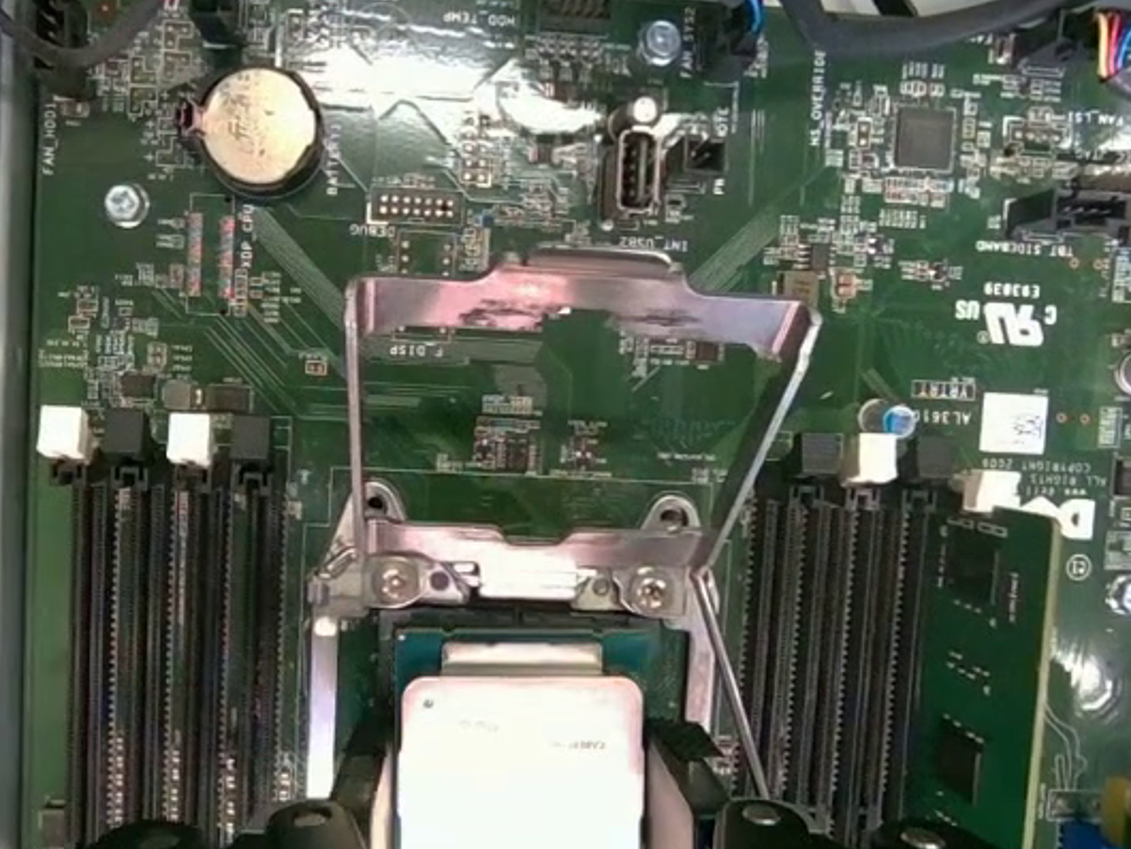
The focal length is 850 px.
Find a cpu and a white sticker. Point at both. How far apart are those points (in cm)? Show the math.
Cpu: pixel (523, 818), depth ≈ 14.8 cm
White sticker: pixel (1014, 421), depth ≈ 16.4 cm
Difference across the image ≈ 12.0 cm
Depth difference = 16.4 - 14.8 = 1.6 cm
Distance = sqrt(difference across the image^2 + depth difference^2) = sqrt(12.0^2 + 1.6^2) = 12.1 cm
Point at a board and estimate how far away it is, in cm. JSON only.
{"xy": [432, 97], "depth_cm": 15.5}
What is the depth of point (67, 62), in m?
0.136
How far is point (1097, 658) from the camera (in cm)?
16.8
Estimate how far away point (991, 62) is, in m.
0.160
